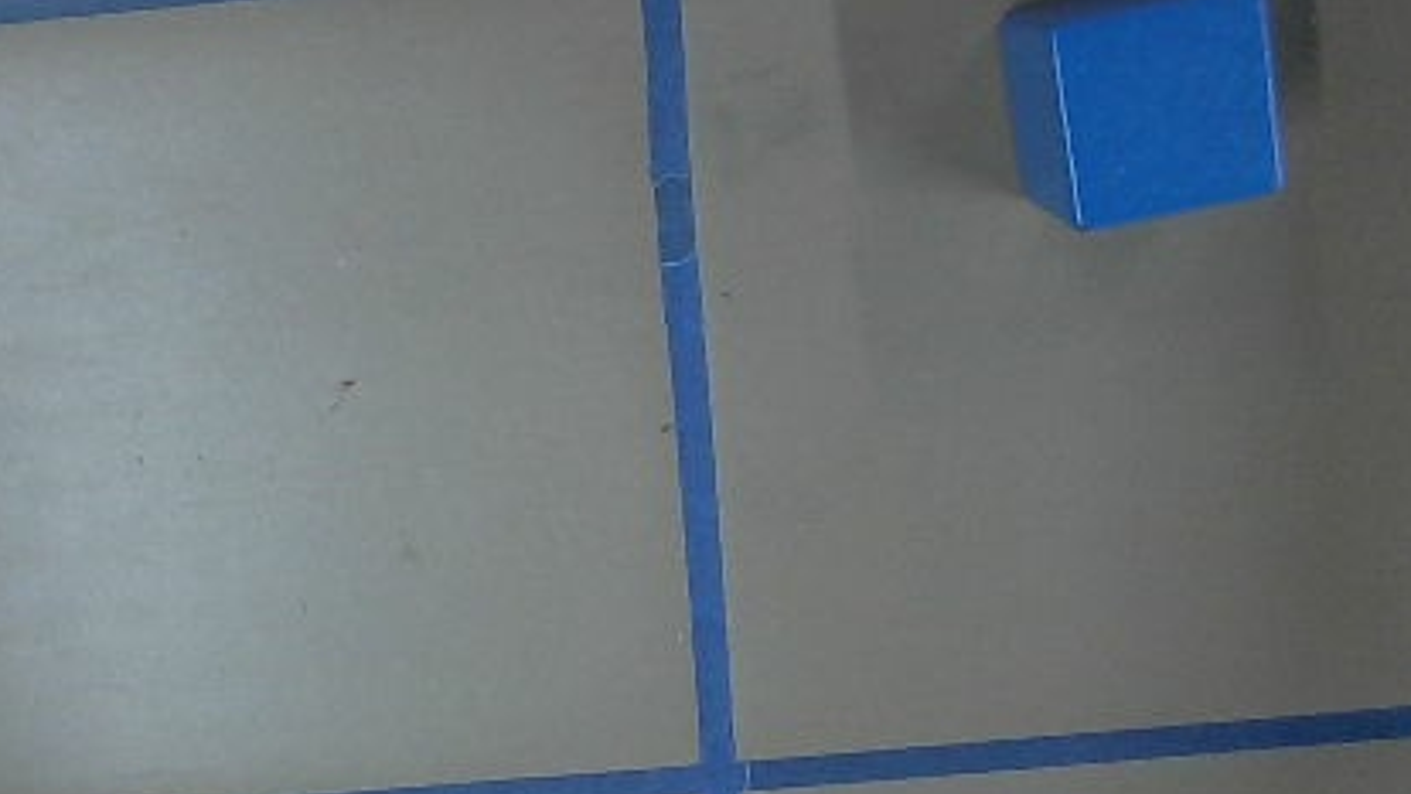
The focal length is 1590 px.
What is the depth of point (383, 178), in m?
0.423
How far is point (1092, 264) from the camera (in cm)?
42.6
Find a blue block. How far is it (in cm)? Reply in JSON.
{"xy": [1143, 86], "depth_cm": 36.2}
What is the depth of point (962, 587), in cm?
45.1
